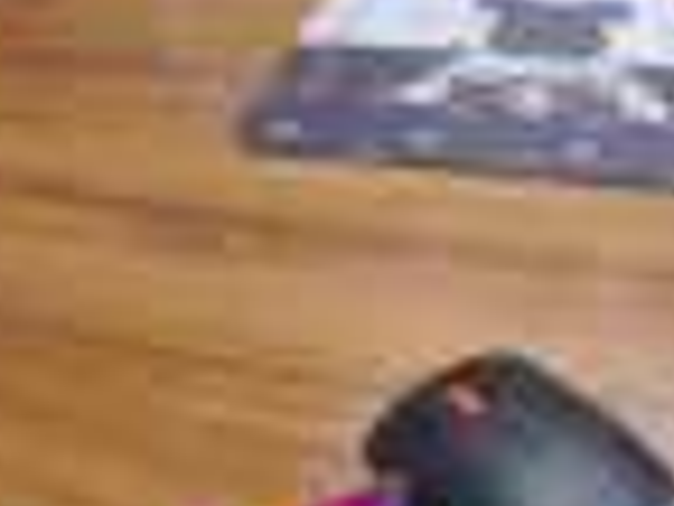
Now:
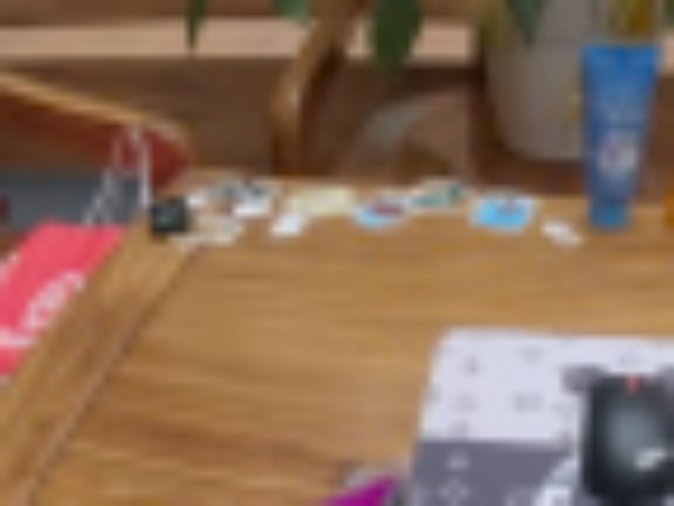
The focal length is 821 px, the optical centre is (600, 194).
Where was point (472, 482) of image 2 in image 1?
[336, 79]
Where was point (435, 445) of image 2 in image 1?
[307, 49]
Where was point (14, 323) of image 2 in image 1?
out of view
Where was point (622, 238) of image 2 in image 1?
out of view
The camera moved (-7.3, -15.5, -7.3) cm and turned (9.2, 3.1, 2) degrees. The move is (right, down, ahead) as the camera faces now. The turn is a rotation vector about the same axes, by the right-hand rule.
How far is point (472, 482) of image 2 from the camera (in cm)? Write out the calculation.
In image 1: (336, 79)
Lens distortion: too large to triangulate
Estimated depth ≈ 44.5 cm
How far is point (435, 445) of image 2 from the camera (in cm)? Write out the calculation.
In image 1: (307, 49)
Lens distortion: too large to triangulate
Estimated depth ≈ 46.7 cm
